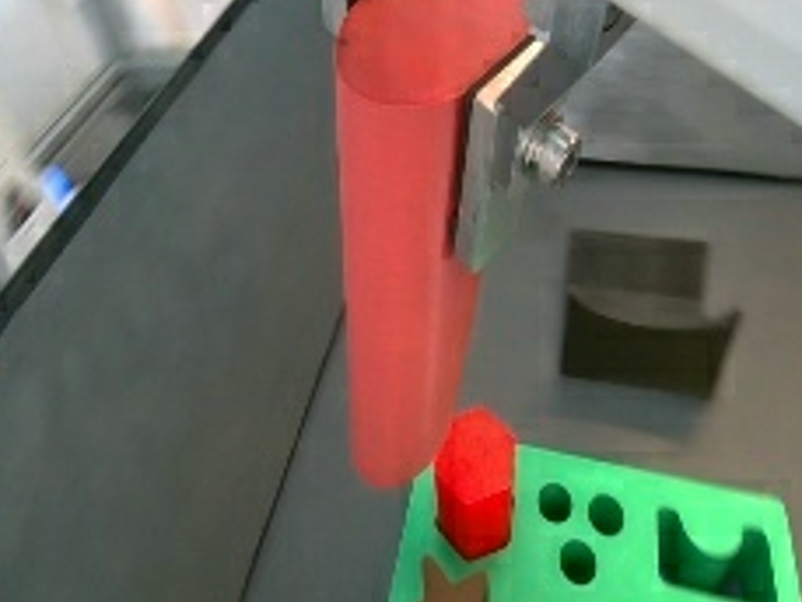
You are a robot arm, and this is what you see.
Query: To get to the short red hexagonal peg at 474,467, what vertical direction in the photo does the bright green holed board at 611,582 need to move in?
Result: up
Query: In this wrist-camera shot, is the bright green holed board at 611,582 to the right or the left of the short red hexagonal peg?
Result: right
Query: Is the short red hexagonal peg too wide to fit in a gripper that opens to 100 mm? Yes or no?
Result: No.
